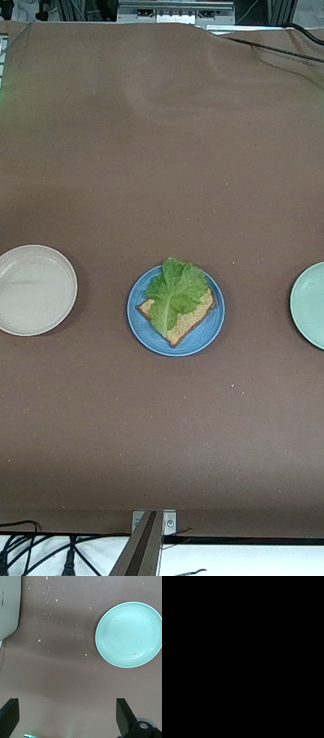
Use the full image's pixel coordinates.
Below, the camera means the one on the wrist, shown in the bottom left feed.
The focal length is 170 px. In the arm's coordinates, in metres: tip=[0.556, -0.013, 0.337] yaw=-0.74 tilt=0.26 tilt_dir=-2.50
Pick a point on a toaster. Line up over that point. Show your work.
Toaster: pixel (0, 590)
Spot straight below the gripper: (80, 620)
Error right in the picture: about -0.158 m
Error up in the picture: about 0.096 m
Picture right, in the arm's axes = (cos(yaw), sin(yaw)) = (cos(-0.74), sin(-0.74)) = (0.738, -0.674)
Picture up, in the arm's axes = (-sin(yaw), cos(yaw)) = (0.674, 0.738)
Move = error right * picture right + error up * picture up = -0.158 * (0.738, -0.674) + 0.096 * (0.674, 0.738) = (-0.052, 0.177) m
Goal = tip + move = (0.556, -0.013) + (-0.052, 0.177) = (0.504, 0.164) m
Distance to move = sqrt((-0.052)^2 + 0.177^2) = 0.184 m
Lined up before the move (within 0.02 m)? 0.184 >= 0.02, so no
